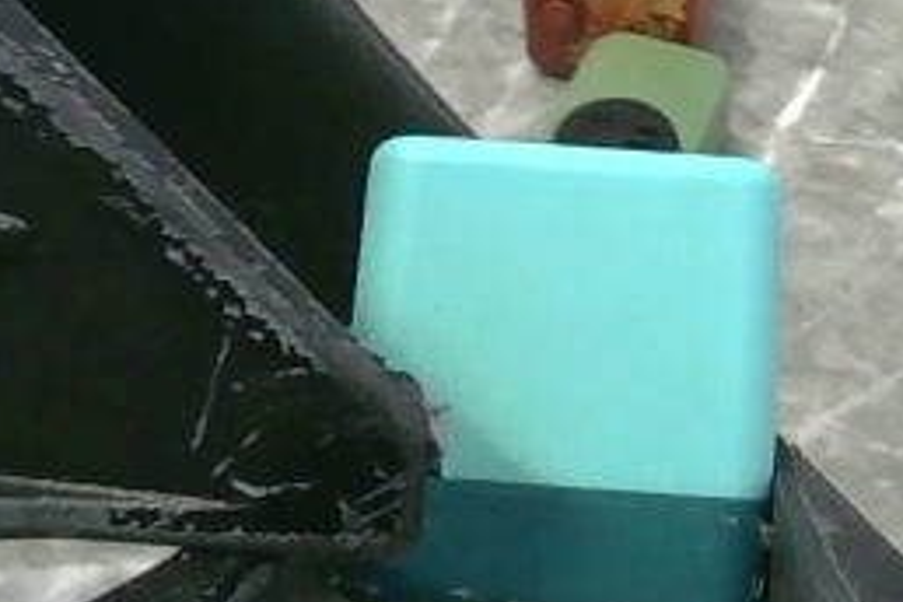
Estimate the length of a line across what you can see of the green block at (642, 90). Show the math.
Actual size ≈ 4.8 cm
Endpoints: (567, 86), (728, 96)
Apparent size = √((728 − 567)² + (96 − 86)²) = 161 px
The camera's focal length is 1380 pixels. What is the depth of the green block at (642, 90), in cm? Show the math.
Depth = focal length × actual size ÷ apparent size = 1380 × 4.8 ÷ 161 = 41.1 cm
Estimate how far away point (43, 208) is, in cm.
10.1
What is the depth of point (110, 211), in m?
0.101
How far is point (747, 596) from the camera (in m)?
0.126
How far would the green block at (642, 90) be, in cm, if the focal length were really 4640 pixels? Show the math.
Depth = focal length × actual size ÷ apparent size = 4640 × 4.8 ÷ 161 = 138.3 cm
